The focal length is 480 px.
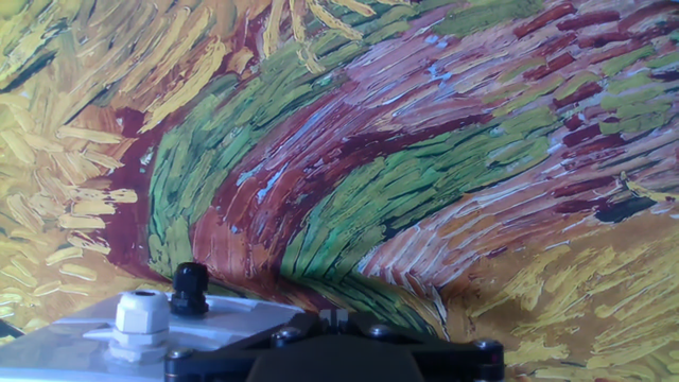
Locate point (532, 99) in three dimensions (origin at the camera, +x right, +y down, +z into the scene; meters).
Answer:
(0.168, -0.078, 0.426)

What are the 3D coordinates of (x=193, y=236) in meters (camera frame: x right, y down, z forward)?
(-0.132, 0.044, 0.426)

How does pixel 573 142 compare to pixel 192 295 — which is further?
pixel 573 142

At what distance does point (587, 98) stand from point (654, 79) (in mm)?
61

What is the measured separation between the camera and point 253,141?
0.429m

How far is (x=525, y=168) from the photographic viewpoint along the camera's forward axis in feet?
1.393

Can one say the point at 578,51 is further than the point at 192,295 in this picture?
Yes

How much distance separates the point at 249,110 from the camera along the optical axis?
42.9 centimetres

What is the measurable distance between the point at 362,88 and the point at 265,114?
0.293 feet

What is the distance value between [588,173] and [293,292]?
280 mm

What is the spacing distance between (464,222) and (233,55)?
253 mm

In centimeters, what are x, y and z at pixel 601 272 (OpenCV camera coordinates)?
(22.6, 7.5, 42.1)

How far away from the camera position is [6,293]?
0.423m

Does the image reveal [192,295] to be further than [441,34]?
No

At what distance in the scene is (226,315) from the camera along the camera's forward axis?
358mm

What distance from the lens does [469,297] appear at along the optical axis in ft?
1.379

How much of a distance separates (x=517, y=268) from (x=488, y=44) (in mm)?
200

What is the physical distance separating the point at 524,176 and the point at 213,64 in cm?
29.4

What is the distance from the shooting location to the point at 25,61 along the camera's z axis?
0.424 metres

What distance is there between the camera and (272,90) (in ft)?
1.409

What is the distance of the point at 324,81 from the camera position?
0.429m
